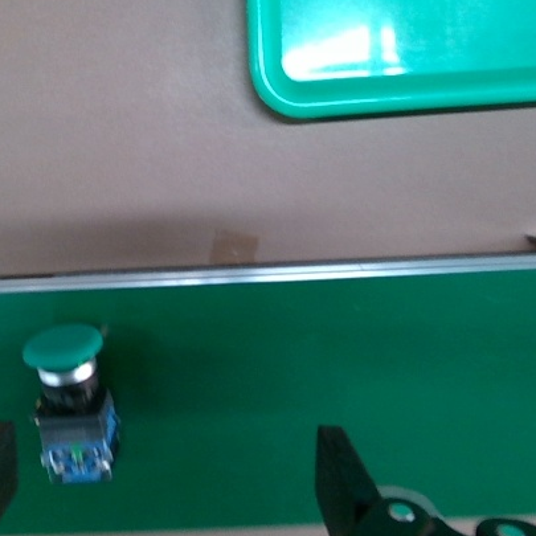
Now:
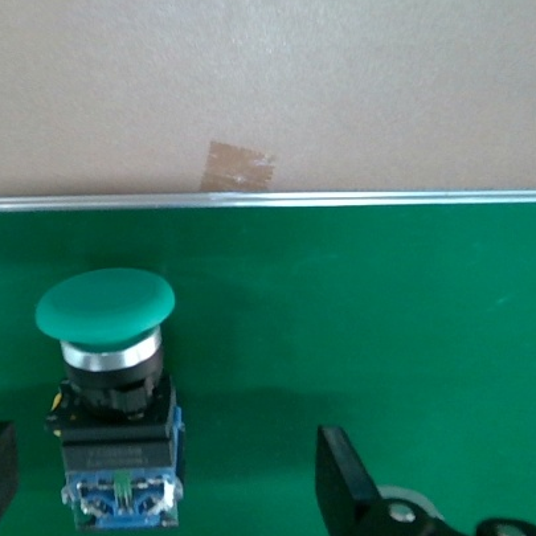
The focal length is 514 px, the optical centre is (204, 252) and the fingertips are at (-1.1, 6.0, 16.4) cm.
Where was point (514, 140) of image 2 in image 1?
[423, 223]
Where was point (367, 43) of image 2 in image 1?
[318, 163]
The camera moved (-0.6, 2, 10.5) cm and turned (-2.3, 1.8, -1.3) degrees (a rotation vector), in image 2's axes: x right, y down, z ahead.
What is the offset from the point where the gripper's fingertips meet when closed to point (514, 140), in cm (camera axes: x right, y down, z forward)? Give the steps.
Same point in image 1: (423, 223)
Lens distortion: small
Corrected for the turn = (423, 223) rotated by (2.3, -1.8, 1.3) degrees = (406, 207)
Shift in x = 406 - 514 = -108 px
Pixels from centre = 406 - 204 = 202 px
Depth = (focal length · move right - pixels from centre · move ahead) / shift = (514 · (-0.6) - 202 · 10.5) / (-108) = (-308.4 - 2121) / (-108) = -2429.4 / (-108) = 22.5 cm
Right of the camera = (x - centre x) · depth / focal length = (514 - 204) · 22.5 / 514 = 13.6 cm
Down from the camera = (y - centre y) · depth / focal length = (140 - 252) · 22.5 / 514 = -4.9 cm
From the fingertips = (right, down, depth) - fingertips = (13.6, -4.9, 22.5) - (-1.1, 6.0, 16.4) = (14.7, -10.9, 6.1) cm
If I closed now, would that point be between the fingertips? no
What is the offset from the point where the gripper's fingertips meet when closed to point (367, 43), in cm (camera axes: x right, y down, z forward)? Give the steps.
Same point in image 1: (318, 163)
Lens distortion: small
Corrected for the turn = (318, 163) rotated by (2.3, -1.8, 1.3) degrees = (304, 145)
Shift in y = 145 - 43 = 102 px
Pixels from centre = 145 - 252 = -107 px
Depth = (focal length · move down - pixels from centre · move ahead) / shift = (514 · 2 - (-107) · 10.5) / 102 = (1028 - (-1123.5)) / 102 = 2151.5 / 102 = 21.1 cm
Right of the camera = (x - centre x) · depth / focal length = (367 - 204) · 21.1 / 514 = 6.7 cm
Down from the camera = (y - centre y) · depth / focal length = (43 - 252) · 21.1 / 514 = -8.6 cm
From the fingertips = (right, down, depth) - fingertips = (6.7, -8.6, 21.1) - (-1.1, 6.0, 16.4) = (7.8, -14.6, 4.7) cm
If I closed now, would that point be between the fingertips? no
